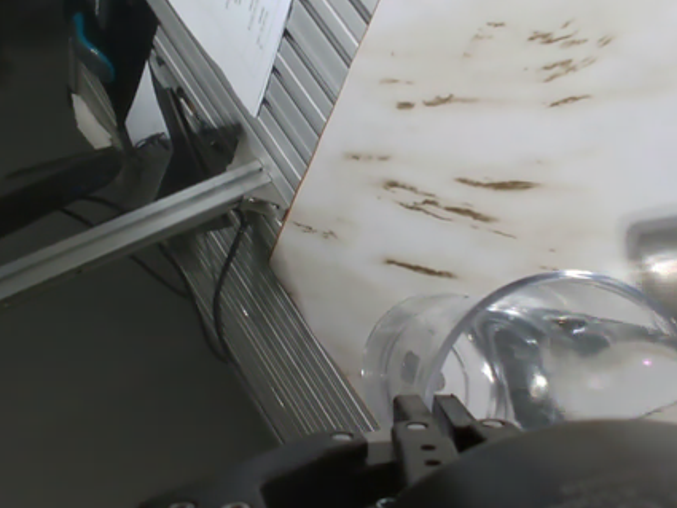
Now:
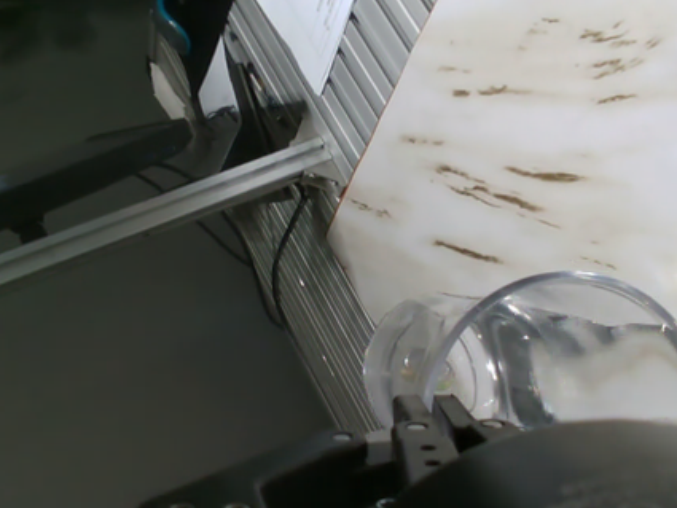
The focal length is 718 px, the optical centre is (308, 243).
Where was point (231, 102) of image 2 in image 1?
[161, 129]
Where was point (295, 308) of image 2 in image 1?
[239, 339]
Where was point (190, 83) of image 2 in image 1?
[115, 112]
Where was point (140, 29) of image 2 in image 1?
[60, 59]
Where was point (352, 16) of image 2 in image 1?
[286, 33]
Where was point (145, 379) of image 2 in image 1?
[83, 427]
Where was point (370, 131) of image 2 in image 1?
[311, 150]
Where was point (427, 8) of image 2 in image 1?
[365, 20]
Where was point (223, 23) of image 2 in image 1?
[149, 48]
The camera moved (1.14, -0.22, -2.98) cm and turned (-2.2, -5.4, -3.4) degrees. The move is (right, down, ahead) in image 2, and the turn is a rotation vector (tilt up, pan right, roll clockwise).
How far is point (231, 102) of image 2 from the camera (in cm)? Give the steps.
Match in image 1: (161, 129)
Lens distortion: small
Corrected for the turn = (161, 129) rotated by (2.2, 5.4, 3.4) degrees = (237, 96)
Shift in x = 237 - 231 = 6 px, too small to triangulate
Depth by eye ≈ 94.9 cm
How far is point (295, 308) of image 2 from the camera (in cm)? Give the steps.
Match in image 1: (239, 339)
Lens distortion: small
Corrected for the turn = (239, 339) rotated by (2.2, 5.4, 3.4) degrees = (302, 308)
Shift in x = 302 - 295 = 7 px, too small to triangulate
Depth by eye ≈ 105.6 cm
